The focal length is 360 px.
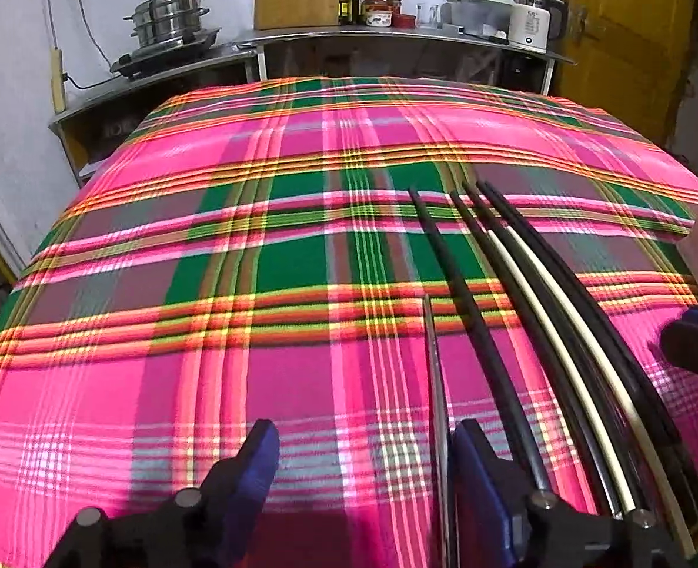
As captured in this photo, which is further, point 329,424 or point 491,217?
point 491,217

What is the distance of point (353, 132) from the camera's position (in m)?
0.288

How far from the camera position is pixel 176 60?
2.876 feet

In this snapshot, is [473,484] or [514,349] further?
[514,349]

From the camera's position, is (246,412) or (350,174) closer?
(246,412)

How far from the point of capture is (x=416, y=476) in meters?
0.106

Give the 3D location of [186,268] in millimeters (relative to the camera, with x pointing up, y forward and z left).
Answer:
(10, 179, 86)

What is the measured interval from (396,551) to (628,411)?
11.1cm

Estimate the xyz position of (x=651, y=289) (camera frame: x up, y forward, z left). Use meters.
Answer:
(0.004, 0.163, -0.182)

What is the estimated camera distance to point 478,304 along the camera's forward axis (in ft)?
0.516

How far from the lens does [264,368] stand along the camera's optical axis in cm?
13.6

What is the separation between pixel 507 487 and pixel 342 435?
2.40 inches

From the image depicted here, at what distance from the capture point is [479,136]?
280 millimetres

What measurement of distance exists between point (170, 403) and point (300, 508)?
0.066 m

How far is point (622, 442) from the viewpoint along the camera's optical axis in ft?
0.334

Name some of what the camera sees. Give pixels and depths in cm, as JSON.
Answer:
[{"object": "plaid tablecloth", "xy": [193, 294], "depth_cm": 16.5}, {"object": "thin metal chopstick", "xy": [437, 400], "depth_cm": 12.4}]

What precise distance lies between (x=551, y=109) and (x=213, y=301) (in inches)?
19.98

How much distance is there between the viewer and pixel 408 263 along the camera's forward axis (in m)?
0.176
